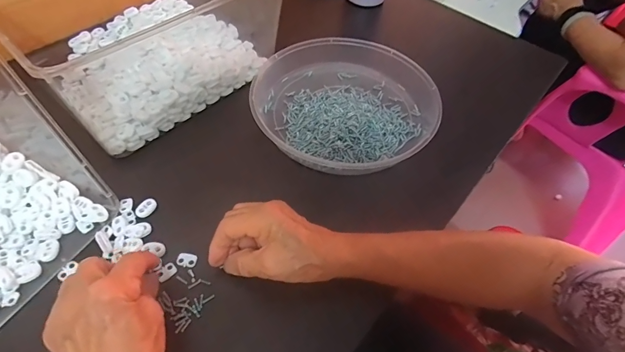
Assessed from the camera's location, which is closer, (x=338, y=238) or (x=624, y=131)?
(x=338, y=238)

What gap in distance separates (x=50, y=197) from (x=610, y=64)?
3.616ft

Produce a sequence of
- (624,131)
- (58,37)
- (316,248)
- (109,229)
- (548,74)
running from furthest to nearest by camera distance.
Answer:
(624,131) > (548,74) > (58,37) > (109,229) > (316,248)

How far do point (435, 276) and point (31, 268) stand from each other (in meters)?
0.36

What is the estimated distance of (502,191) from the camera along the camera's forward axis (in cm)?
133.0

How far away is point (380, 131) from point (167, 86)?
0.869ft

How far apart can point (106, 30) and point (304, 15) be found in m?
0.35

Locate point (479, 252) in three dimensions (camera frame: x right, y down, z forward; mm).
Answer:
(146, 67, 314)

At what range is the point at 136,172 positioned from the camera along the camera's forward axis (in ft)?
1.34

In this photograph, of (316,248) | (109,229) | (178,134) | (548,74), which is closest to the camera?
(316,248)

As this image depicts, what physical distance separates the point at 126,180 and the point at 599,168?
118.2 centimetres

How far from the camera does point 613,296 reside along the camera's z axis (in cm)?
24.9

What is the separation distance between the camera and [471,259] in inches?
12.43

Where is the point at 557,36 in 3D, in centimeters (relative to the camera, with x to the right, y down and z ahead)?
(59.4, -33.8, 86.8)

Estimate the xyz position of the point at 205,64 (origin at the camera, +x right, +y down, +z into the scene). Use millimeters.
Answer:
(-133, -138, 446)

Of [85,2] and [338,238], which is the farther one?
[85,2]

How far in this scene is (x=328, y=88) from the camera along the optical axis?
50.8cm

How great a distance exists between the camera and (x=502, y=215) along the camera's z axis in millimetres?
1387

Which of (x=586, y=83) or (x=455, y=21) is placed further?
(x=586, y=83)

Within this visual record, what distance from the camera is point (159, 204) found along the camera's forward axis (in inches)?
15.23

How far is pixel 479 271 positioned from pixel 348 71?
332 millimetres

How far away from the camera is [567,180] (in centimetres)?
146.0

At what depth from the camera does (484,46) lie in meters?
0.68
